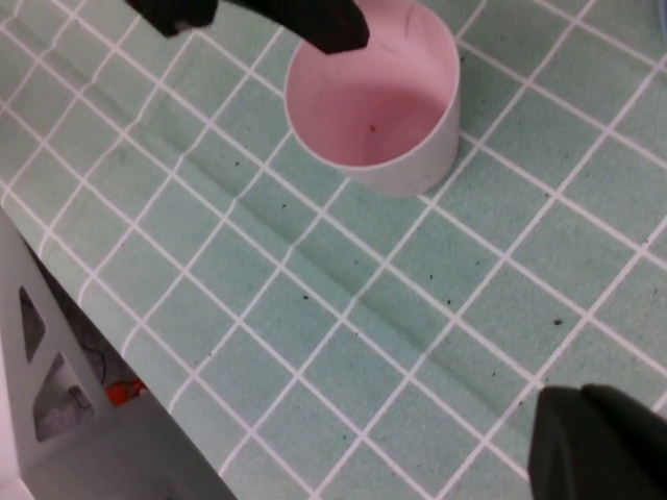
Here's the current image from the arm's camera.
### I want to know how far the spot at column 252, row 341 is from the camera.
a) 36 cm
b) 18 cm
a) 36 cm

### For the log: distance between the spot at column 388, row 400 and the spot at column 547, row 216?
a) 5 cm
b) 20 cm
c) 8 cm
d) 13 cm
d) 13 cm

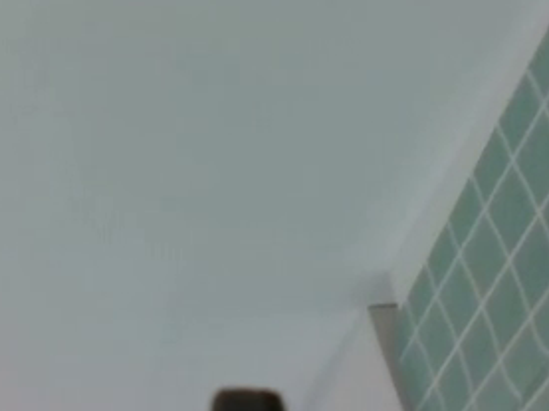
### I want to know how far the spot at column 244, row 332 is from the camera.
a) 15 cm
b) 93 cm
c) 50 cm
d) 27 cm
b) 93 cm

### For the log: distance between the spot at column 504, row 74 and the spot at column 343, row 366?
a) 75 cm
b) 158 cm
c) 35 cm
c) 35 cm

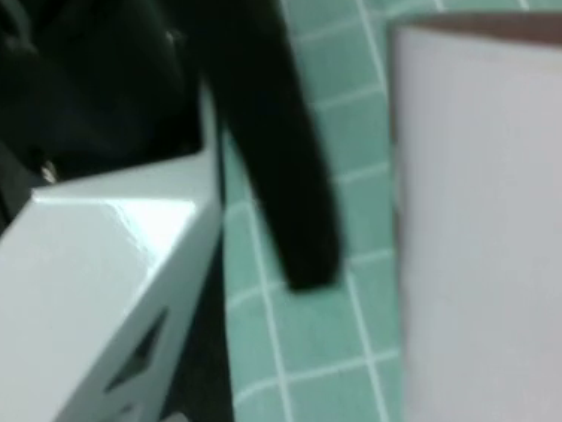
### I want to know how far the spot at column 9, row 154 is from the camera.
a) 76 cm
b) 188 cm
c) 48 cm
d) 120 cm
c) 48 cm

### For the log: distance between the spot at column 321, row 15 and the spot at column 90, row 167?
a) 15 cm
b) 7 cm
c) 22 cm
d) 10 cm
a) 15 cm

